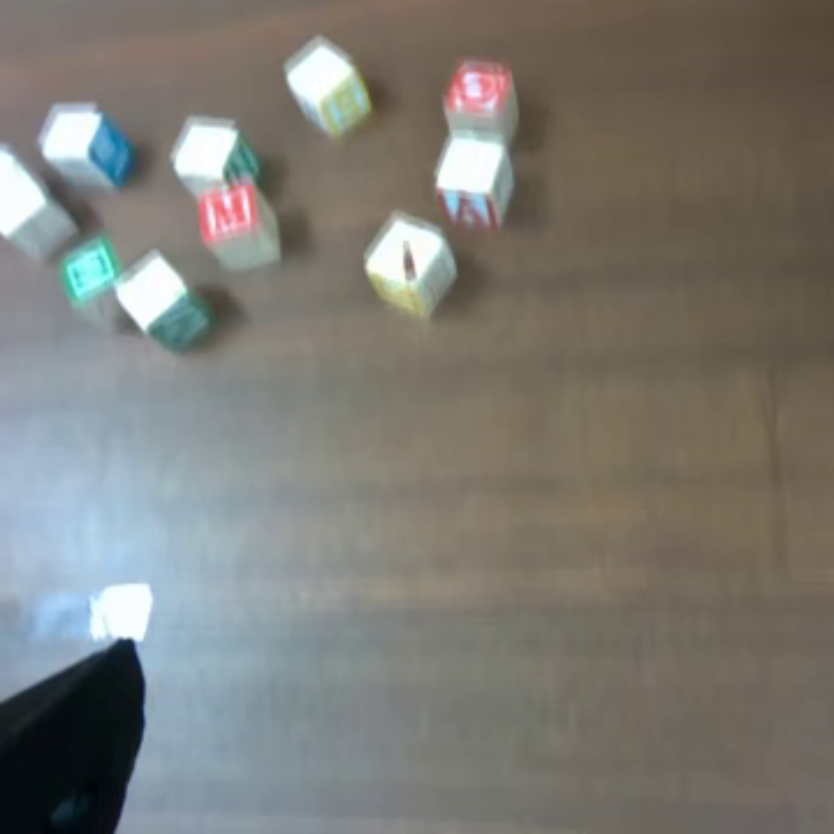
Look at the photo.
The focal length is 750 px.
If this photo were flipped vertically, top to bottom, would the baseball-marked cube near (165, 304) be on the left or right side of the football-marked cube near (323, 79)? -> left
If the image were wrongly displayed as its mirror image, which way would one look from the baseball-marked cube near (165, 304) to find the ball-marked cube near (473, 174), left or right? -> left
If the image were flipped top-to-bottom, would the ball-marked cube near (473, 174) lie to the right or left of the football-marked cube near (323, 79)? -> right
